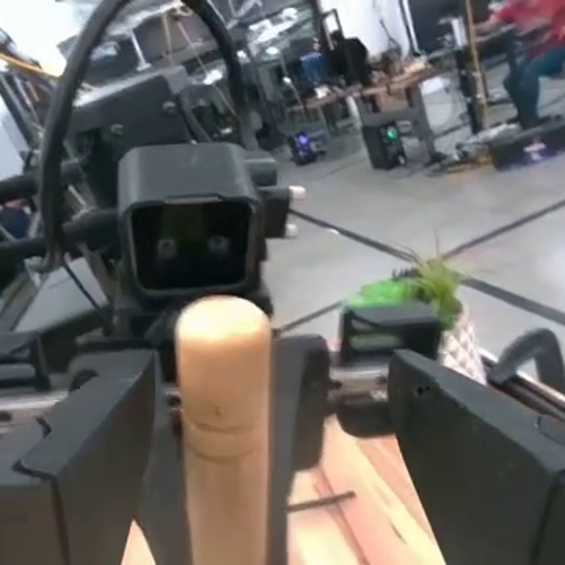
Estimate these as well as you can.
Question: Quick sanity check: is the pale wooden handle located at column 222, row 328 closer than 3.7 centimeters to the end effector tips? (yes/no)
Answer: Yes.

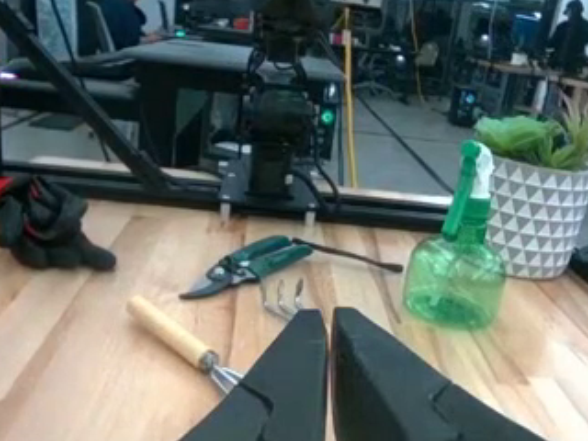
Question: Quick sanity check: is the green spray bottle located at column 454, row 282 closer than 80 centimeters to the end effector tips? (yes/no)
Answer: Yes.

